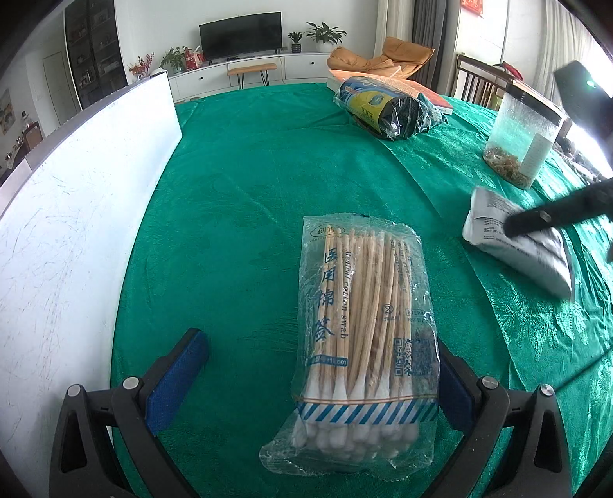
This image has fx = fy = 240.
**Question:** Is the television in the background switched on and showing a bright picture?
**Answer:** No, it is not.

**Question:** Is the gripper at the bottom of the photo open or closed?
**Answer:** It is open.

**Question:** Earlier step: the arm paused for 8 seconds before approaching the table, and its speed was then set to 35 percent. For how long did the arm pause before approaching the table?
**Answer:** The arm paused for 8 seconds.

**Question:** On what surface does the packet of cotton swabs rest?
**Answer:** A green tablecloth.

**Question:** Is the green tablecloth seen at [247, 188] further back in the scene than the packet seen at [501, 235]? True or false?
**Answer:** true

